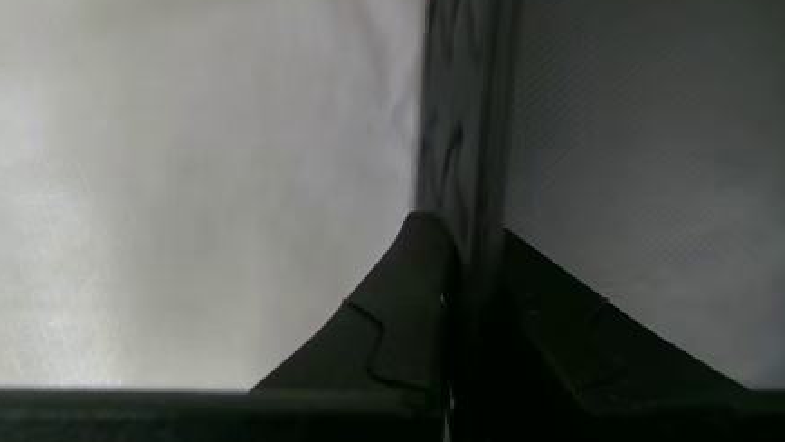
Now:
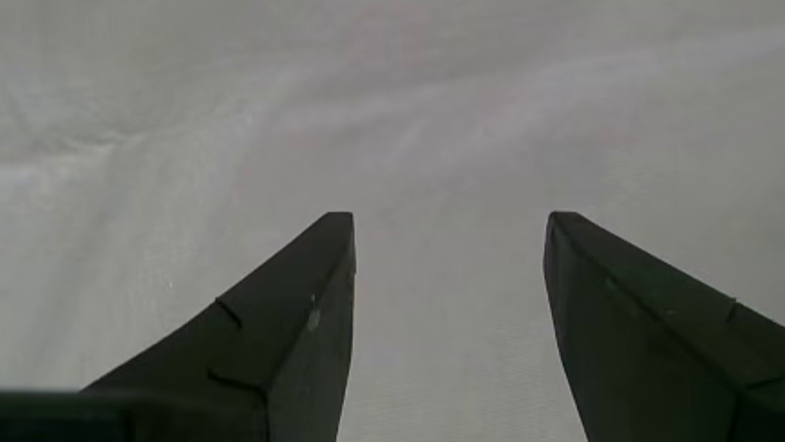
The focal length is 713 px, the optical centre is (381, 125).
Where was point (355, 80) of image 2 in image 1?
out of view
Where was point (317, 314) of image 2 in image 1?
on the gripper
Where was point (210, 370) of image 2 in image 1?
on the gripper
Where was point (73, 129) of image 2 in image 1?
out of view
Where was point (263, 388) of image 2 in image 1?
on the gripper
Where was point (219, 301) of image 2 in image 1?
on the gripper
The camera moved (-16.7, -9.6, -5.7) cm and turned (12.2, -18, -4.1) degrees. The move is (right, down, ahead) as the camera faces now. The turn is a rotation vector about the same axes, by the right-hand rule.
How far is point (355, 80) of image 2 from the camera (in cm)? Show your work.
Match in image 1: out of view, so can't triangulate
Estimated depth: about 25.3 cm
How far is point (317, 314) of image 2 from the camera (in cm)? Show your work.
Match in image 1: it moves with the camera, so can't triangulate
Estimated depth: about 7.3 cm
